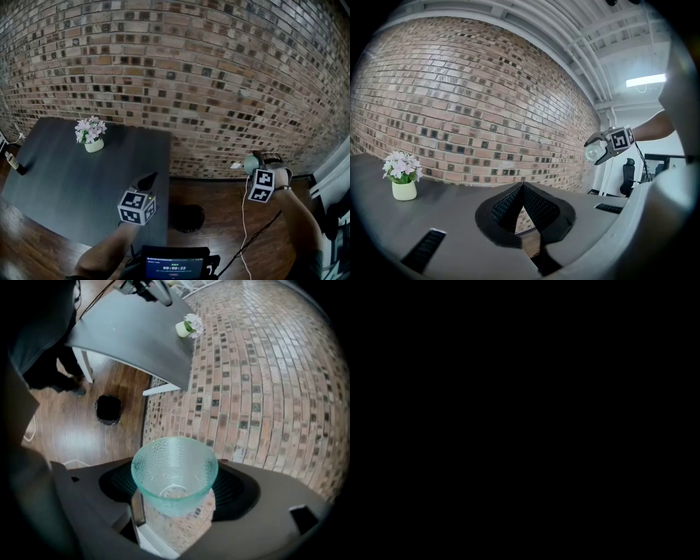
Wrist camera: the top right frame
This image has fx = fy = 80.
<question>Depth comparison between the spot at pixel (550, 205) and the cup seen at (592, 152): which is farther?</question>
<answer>cup seen at (592, 152)</answer>
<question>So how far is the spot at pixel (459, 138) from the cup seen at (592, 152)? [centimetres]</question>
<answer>69.7</answer>
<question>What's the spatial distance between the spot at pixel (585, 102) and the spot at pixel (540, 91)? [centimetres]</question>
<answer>129.7</answer>
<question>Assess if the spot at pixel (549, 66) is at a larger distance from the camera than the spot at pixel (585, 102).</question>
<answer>No.</answer>
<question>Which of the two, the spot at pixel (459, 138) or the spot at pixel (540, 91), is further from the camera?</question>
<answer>spot at pixel (540, 91)</answer>
